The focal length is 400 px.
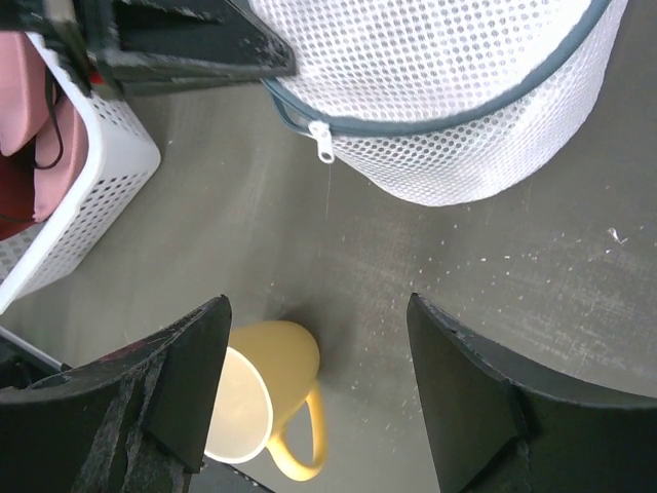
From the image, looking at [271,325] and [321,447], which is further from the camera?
[271,325]

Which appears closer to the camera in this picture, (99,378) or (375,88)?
(99,378)

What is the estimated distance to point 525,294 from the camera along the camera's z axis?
282mm

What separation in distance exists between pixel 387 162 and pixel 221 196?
201 mm

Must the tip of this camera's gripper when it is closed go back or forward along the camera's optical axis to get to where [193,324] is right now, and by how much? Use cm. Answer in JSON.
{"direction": "back", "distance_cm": 3.8}

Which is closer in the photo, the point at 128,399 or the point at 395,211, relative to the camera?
the point at 128,399

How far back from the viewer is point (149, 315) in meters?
0.42

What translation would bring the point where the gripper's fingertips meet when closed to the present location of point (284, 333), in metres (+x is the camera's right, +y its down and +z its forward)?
(-0.030, 0.045, 0.164)

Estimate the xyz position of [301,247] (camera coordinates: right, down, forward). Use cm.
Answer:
(-2.3, -0.3, 34.3)

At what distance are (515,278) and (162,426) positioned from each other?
0.26 meters

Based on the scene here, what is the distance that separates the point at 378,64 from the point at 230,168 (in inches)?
8.14

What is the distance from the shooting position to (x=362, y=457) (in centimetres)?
34.2

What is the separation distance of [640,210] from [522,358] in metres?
0.23

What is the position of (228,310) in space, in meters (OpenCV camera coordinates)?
(-0.036, 0.022, 0.145)

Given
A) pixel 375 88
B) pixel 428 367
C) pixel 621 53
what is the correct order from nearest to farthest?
1. pixel 428 367
2. pixel 375 88
3. pixel 621 53

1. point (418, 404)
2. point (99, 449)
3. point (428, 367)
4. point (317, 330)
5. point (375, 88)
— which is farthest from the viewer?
point (317, 330)

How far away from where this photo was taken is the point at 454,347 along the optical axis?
9.7 centimetres

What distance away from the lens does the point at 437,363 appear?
11.1cm

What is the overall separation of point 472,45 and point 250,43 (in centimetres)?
9.9

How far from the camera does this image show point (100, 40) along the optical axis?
0.483ft

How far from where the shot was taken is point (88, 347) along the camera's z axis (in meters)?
0.46

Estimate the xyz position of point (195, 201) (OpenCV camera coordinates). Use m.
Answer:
(-0.126, -0.045, 0.380)

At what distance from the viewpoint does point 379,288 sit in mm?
321

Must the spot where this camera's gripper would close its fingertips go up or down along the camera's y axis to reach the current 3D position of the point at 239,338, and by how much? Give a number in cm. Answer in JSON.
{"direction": "down", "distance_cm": 4.0}

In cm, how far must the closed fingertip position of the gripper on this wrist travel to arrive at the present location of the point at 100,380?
8.5

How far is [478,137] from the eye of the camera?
0.20 metres

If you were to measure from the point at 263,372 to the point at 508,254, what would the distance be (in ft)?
0.61
